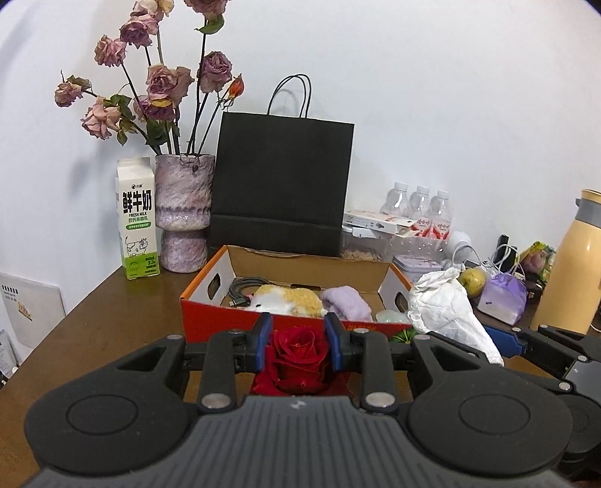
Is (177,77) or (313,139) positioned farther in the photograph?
(313,139)

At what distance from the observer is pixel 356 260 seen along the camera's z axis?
530 mm

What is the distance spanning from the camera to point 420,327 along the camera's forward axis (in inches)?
7.10

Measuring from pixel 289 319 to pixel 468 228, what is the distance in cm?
62.6

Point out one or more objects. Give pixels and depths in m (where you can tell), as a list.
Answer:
- cable (243, 284)
- black bag (282, 184): 0.509 m
- white-and-yellow plush (289, 300): 0.353 m
- flat carton (376, 223): 0.533 m
- brown table (113, 319): 0.353 m
- lilac cloth (348, 302): 0.414 m

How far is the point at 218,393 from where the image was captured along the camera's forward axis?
6.2 cm

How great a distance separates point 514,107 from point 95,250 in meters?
1.278

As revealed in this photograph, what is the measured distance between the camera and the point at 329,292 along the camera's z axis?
0.445 m

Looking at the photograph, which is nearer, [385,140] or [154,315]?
[154,315]

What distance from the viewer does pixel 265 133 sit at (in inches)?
19.02

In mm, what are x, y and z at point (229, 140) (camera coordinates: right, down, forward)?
(-129, -202, 481)

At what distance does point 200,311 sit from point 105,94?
0.625 m

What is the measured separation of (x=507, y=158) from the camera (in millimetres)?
622

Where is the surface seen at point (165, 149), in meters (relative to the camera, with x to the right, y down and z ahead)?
(-0.270, -0.202, 0.495)

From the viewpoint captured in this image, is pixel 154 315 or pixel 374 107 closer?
pixel 154 315

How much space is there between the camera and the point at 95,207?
1.928 ft

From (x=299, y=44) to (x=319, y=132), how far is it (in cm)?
25.8

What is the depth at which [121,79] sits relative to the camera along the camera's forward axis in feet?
1.620
